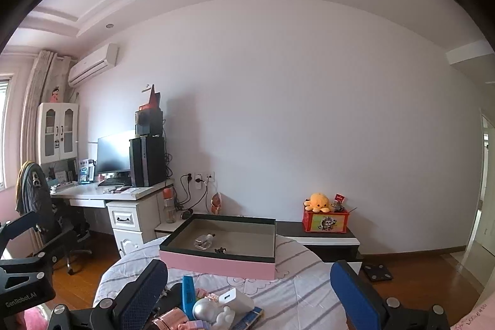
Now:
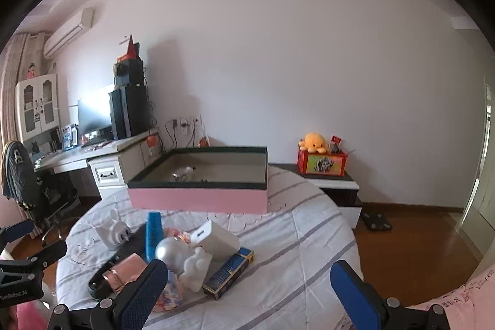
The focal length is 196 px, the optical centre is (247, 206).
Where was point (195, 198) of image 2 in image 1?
[218, 265]
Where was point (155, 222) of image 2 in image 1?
[189, 284]
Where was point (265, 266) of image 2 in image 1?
[272, 320]
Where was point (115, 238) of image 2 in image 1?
hidden
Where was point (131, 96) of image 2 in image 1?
[151, 147]
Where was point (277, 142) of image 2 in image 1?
[284, 201]
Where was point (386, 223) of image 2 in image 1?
[387, 273]
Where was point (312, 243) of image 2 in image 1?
[307, 304]
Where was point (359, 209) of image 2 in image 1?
[360, 263]
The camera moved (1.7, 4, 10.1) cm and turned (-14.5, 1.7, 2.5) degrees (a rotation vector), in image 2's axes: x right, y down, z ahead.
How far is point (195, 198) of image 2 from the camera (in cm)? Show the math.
Same point in image 1: (218, 265)
Lens distortion: small
With the camera's turn undone = (218, 265) rotated by (14.5, -1.7, -2.5) degrees = (215, 215)
Disparity in x = 215 - 195 = 20 px
Pixels from centre = 215 - 247 = -32 px
Depth = (focal length * move right - pixels from centre * move ahead) / disparity = (196 * 1.7 - (-32) * 10.1) / 20 = (333.2 - (-323.2)) / 20 = 656.4 / 20 = 32.8 cm
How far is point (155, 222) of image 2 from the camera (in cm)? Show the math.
Same point in image 1: (189, 284)
Lens distortion: too large to triangulate
Estimated depth: about 26.1 cm
